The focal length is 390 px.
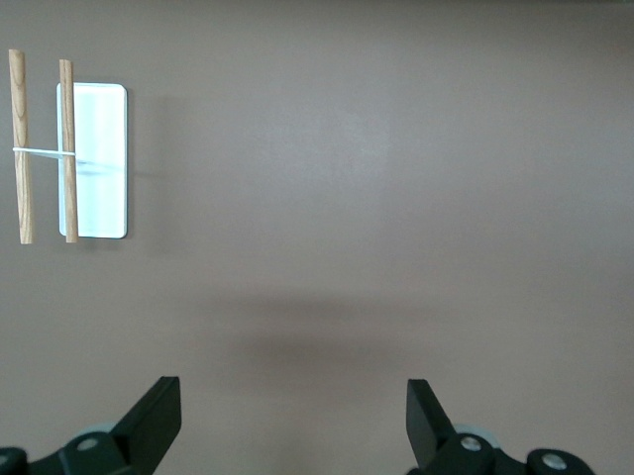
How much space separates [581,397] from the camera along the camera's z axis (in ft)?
2.042

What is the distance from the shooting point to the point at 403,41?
573 mm

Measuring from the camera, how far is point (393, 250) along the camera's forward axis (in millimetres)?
607

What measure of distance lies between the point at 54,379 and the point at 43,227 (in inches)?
10.21

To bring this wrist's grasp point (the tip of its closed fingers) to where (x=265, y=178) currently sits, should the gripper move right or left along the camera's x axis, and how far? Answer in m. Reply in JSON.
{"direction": "left", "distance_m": 0.074}

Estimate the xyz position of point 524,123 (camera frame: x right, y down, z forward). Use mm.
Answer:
(311, -181, 580)

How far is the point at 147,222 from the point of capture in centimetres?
61.3

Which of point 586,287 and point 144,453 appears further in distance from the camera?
point 586,287

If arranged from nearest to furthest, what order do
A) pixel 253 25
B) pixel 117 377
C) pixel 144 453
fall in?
pixel 144 453, pixel 253 25, pixel 117 377

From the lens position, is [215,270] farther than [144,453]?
Yes

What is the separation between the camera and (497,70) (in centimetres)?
57.4

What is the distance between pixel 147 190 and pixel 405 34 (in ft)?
1.528

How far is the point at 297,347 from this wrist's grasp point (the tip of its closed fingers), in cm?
47.7

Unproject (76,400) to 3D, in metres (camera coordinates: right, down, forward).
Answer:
(-0.415, 0.271, 0.649)

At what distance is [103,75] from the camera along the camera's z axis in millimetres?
590

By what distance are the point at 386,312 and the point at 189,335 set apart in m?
0.325

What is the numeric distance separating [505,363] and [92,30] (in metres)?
0.836

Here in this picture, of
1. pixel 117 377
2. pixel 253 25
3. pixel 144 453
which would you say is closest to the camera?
pixel 144 453

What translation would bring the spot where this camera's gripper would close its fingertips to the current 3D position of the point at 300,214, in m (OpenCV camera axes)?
(-0.020, -0.106, 0.440)

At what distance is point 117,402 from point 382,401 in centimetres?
44.8

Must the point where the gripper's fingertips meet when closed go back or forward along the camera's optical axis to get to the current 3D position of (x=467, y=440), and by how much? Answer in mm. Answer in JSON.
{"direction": "back", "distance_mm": 60}

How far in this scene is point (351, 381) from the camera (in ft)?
2.068

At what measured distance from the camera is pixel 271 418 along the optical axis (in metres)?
0.641

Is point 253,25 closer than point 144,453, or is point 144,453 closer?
point 144,453

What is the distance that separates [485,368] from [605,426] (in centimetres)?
22.1

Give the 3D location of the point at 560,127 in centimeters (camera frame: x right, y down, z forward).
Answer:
(36.6, -17.5, 57.9)

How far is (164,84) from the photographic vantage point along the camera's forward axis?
1.934 feet
